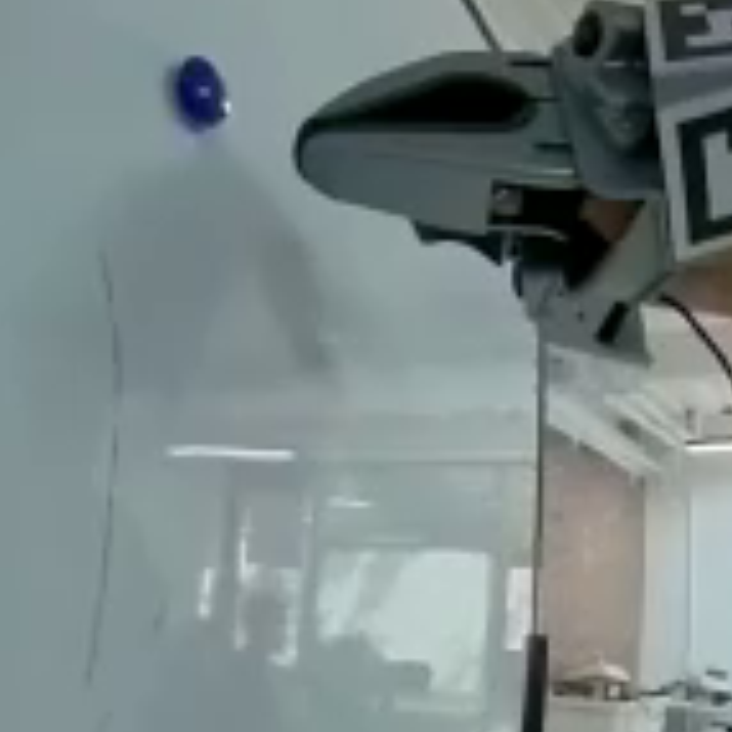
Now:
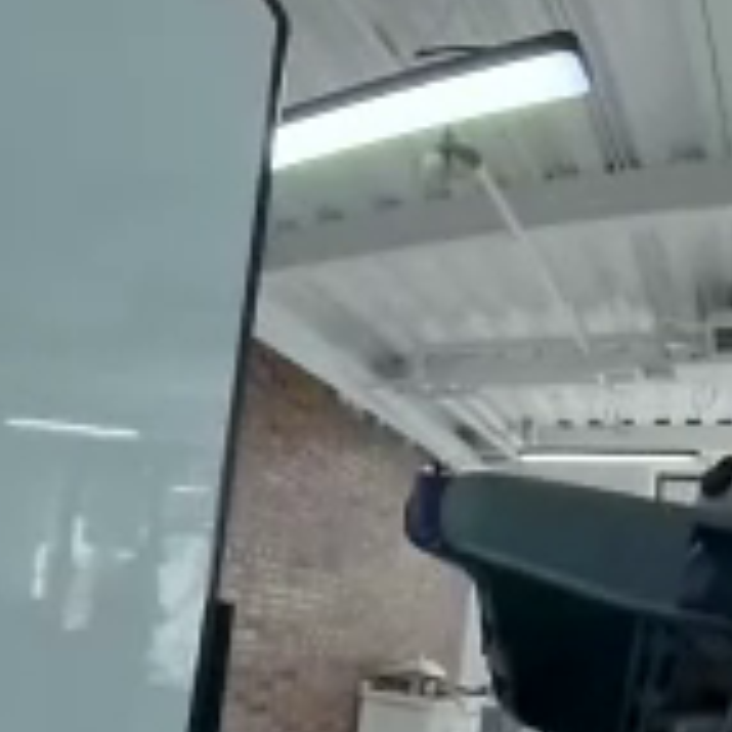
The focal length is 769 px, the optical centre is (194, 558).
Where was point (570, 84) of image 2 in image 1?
hidden
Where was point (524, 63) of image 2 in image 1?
hidden
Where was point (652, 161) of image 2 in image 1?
out of view
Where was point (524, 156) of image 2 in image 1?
hidden
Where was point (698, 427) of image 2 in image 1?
out of view
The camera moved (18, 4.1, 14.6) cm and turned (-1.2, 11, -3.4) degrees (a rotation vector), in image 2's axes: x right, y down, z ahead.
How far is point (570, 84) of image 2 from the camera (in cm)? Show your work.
In image 1: hidden, so can't triangulate
Estimated depth: about 169.6 cm
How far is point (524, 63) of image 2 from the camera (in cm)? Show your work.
In image 1: hidden, so can't triangulate
Estimated depth: about 167.1 cm
